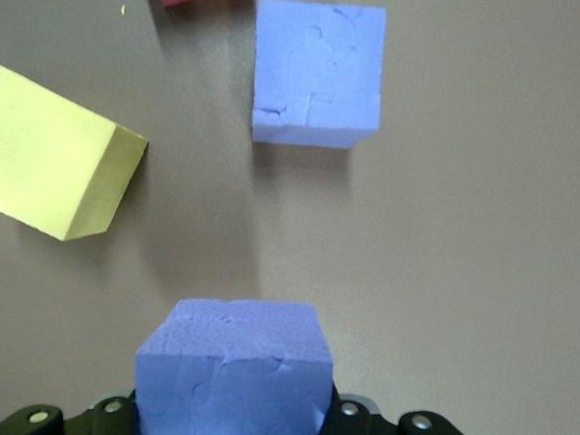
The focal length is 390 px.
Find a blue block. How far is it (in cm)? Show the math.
Position in the image: (235, 374)
Edges: (136, 387), (331, 387)
Apparent size = 331 − 136 = 195 px
Actual size ≈ 5.7 cm
Depth = focal length × actual size ÷ apparent size = 390 × 5.7 ÷ 195 = 11.4 cm
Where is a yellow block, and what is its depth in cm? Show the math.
Position in the image: (46, 161)
Edges: (18, 220), (74, 103)
Apparent size = √((74 − 18)² + (220 − 103)²) = 130 px
Actual size ≈ 6.2 cm
Depth = focal length × actual size ÷ apparent size = 390 × 6.2 ÷ 130 = 18.6 cm
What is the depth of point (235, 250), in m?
0.251
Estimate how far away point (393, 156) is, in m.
0.251
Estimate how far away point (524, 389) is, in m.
0.270
